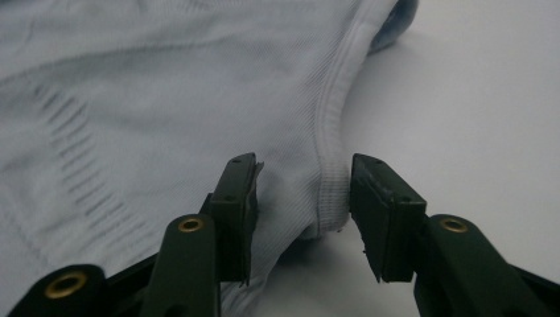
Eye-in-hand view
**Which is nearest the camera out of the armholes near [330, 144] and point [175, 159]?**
The armholes near [330, 144], it seems.

